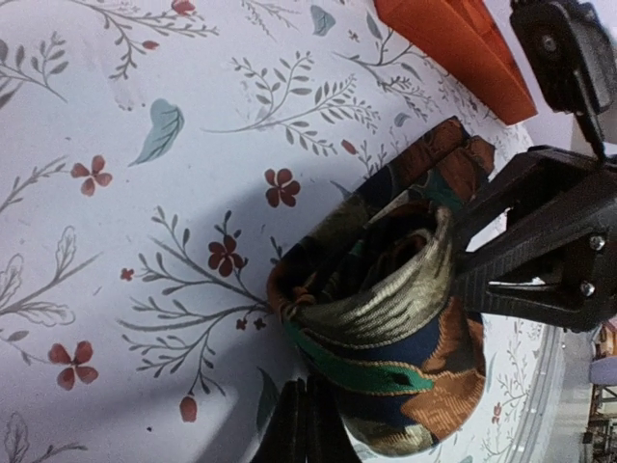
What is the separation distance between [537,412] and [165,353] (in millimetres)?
364

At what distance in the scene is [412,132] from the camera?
196 millimetres

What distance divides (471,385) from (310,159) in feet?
0.344

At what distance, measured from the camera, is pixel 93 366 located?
0.234 feet

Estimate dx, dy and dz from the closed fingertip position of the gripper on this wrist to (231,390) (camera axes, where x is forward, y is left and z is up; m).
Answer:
(-0.001, 0.024, 0.000)

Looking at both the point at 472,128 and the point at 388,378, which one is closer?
the point at 388,378

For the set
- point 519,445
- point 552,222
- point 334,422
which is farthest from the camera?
point 519,445

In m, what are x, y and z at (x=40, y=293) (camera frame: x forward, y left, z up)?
(0.067, 0.071, -0.018)

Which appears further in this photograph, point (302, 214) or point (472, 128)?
point (472, 128)

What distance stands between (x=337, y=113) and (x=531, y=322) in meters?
0.284

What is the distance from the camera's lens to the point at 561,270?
111 millimetres

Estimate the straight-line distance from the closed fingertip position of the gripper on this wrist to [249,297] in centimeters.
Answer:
3.6

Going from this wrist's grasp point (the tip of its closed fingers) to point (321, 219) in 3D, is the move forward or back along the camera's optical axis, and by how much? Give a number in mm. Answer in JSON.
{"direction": "forward", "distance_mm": 39}

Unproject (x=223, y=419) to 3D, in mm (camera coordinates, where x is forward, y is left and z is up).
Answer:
(89, 26, -60)

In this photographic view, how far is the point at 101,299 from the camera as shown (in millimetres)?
78

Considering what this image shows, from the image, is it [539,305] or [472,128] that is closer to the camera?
[539,305]

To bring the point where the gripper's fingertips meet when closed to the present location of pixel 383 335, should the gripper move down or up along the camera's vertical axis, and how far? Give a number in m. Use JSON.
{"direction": "up", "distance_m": 0.027}

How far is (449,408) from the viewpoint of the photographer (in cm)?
7.8

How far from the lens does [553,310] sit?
0.107 metres

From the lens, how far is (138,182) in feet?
0.302

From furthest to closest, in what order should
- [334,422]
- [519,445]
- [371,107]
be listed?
[519,445] > [371,107] > [334,422]

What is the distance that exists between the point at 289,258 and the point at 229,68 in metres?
0.081

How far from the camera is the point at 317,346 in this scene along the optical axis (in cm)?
7.9

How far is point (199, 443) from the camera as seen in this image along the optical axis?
8.2cm

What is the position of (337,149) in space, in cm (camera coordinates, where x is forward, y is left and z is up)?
(14.9, -1.5, 3.6)

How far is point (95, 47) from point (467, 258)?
157 millimetres
